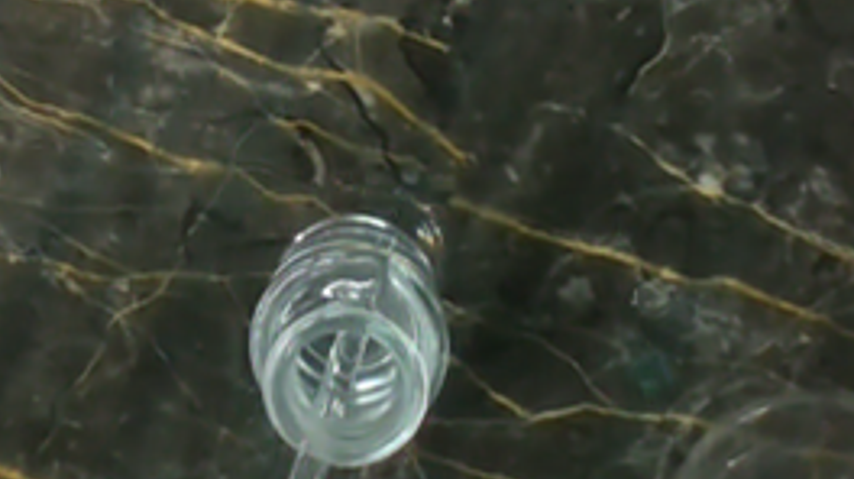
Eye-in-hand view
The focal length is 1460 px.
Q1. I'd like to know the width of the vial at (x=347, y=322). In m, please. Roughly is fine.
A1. About 0.04 m.

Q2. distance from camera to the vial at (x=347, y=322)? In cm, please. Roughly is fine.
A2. The vial at (x=347, y=322) sits about 31 cm away.

